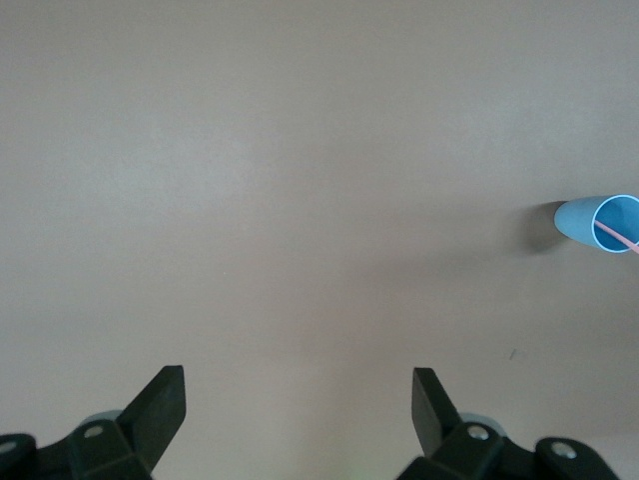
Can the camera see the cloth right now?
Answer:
no
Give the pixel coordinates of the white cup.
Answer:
not in frame
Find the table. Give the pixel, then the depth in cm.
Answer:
x=297, y=401, 65cm
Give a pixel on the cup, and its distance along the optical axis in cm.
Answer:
x=597, y=221, 55cm
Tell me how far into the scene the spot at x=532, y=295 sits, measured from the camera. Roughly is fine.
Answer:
around 63cm
